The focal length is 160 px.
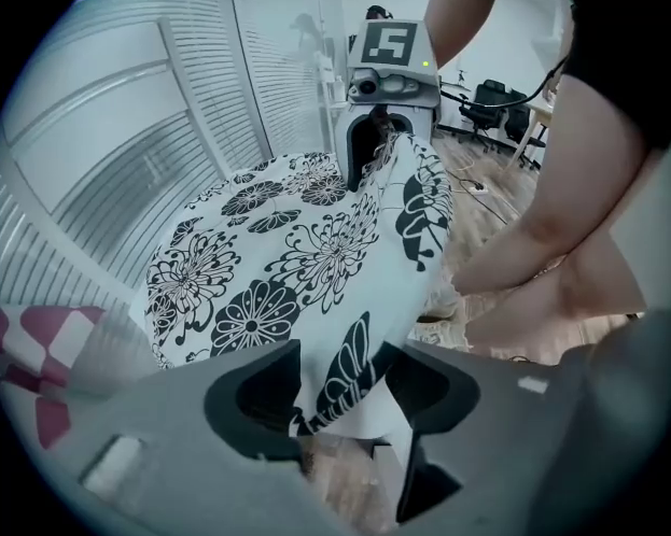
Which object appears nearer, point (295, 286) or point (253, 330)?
point (253, 330)

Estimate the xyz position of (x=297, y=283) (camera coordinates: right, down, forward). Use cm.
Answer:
(-3.5, 1.5, 14.8)

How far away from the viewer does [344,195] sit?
21.6 centimetres

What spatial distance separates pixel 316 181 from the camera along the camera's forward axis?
0.807 ft

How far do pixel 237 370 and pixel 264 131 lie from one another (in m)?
0.774

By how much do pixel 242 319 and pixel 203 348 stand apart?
46mm

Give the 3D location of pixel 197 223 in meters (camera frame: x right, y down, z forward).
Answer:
(-0.216, -0.068, 0.206)

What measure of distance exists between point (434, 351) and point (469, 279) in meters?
0.467

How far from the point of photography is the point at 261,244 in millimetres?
179

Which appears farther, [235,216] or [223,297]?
[235,216]

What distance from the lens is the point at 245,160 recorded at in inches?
19.55

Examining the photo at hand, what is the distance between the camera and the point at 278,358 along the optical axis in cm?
6.4

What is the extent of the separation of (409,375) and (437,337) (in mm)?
455

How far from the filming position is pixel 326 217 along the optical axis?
0.196 metres

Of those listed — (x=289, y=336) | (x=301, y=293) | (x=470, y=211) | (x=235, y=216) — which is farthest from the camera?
(x=470, y=211)

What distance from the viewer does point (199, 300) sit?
0.143 metres

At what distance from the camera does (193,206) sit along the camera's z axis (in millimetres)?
222

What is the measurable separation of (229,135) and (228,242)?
509 mm

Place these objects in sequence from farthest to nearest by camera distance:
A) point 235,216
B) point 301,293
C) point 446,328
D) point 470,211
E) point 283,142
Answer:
point 470,211 → point 283,142 → point 446,328 → point 235,216 → point 301,293

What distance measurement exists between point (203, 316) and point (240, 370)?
0.121 m

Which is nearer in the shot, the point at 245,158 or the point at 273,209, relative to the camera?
the point at 273,209

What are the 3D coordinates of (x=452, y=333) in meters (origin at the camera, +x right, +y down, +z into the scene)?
(0.331, 0.188, 0.382)

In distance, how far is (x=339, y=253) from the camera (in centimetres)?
15.6
